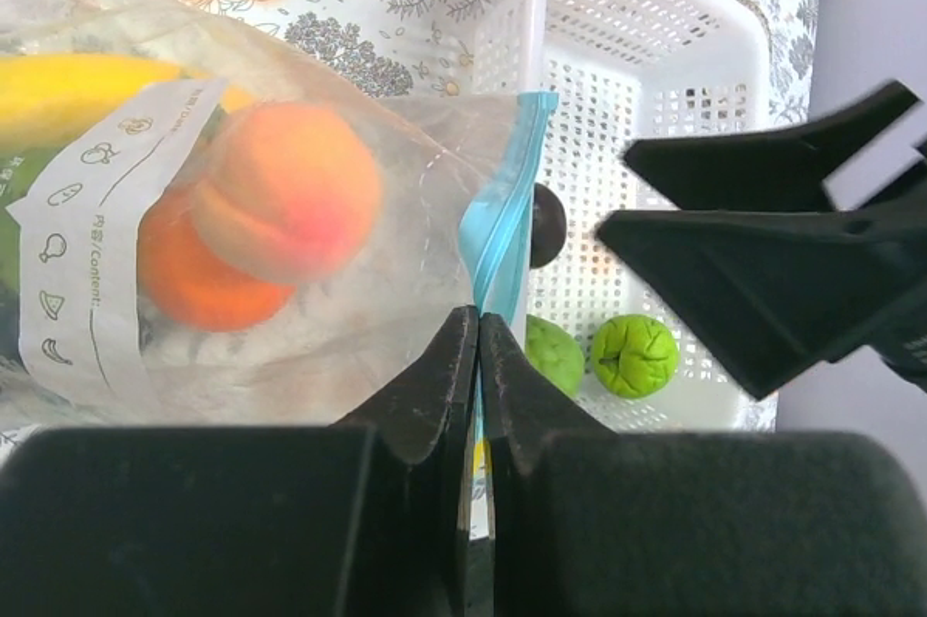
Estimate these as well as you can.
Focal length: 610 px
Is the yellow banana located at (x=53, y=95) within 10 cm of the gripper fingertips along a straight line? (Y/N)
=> N
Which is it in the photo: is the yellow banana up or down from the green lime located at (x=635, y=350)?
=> Up
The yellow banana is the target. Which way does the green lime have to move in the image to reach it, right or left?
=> Left
